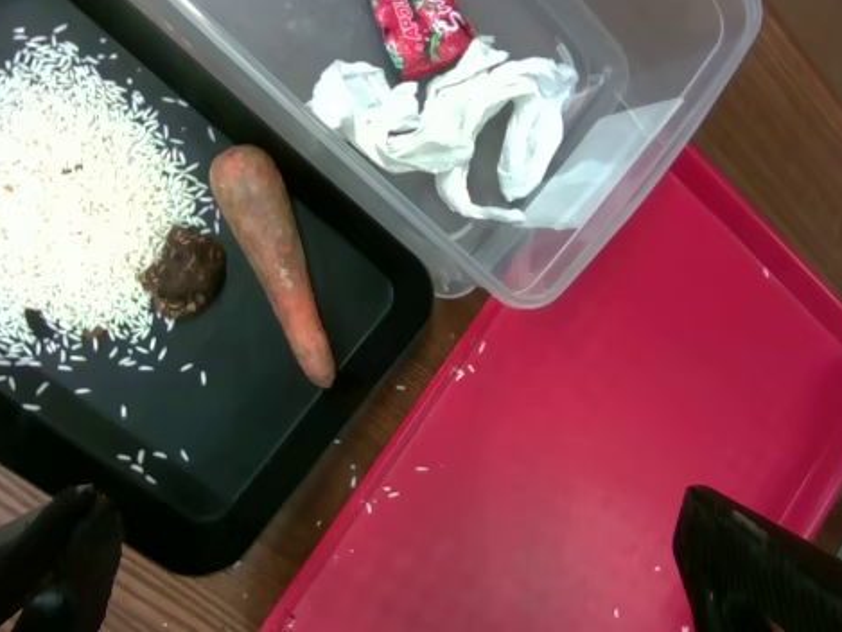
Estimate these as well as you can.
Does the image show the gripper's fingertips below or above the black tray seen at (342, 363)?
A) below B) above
A) below
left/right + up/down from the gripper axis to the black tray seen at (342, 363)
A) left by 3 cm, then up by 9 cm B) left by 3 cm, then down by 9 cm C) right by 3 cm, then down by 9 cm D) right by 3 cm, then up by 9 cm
B) left by 3 cm, then down by 9 cm
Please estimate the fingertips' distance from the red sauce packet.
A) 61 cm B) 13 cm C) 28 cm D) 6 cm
C) 28 cm
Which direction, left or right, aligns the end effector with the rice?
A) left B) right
A) left
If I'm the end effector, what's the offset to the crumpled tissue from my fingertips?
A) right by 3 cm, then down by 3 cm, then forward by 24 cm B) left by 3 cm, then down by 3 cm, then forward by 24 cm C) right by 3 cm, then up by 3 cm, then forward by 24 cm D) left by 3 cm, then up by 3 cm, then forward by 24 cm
C) right by 3 cm, then up by 3 cm, then forward by 24 cm
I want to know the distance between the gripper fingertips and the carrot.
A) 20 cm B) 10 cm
A) 20 cm
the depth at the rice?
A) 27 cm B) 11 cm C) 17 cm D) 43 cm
A) 27 cm
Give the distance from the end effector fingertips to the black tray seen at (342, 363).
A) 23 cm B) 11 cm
A) 23 cm
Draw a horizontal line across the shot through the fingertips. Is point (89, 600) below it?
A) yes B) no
A) yes
